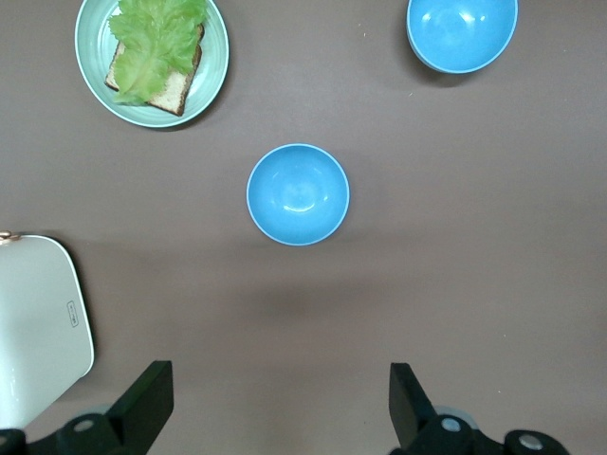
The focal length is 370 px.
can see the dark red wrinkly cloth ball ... 0
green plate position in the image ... 213,76
